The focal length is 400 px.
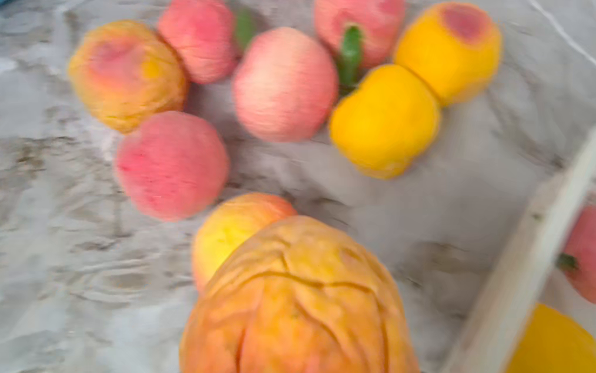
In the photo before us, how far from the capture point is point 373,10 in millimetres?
264

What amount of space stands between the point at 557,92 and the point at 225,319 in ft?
1.151

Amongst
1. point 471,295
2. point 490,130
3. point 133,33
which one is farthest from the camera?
point 490,130

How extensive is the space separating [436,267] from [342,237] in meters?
0.205

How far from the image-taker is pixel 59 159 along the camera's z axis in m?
0.293

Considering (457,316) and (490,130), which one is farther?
(490,130)

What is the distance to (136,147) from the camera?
0.225 meters

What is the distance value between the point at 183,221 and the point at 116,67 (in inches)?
4.10

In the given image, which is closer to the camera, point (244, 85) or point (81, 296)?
point (244, 85)

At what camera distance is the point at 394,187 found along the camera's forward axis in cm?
29.5

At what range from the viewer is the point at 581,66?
0.336 meters

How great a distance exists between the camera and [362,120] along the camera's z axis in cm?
24.6

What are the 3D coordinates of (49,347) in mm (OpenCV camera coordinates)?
(-158, 95, 257)

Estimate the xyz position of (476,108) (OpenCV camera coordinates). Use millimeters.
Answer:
(145, -59, 318)

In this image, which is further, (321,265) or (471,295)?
(471,295)

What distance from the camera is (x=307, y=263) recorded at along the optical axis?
9.0 cm

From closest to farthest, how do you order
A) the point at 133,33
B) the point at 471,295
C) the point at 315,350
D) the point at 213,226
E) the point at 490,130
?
1. the point at 315,350
2. the point at 213,226
3. the point at 133,33
4. the point at 471,295
5. the point at 490,130

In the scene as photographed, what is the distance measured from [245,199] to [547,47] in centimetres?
29.7

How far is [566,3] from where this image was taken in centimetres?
35.5

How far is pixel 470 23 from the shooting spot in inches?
10.36

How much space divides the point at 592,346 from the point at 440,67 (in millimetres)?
173

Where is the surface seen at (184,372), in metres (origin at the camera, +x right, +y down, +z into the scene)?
(-0.024, 0.037, 0.086)
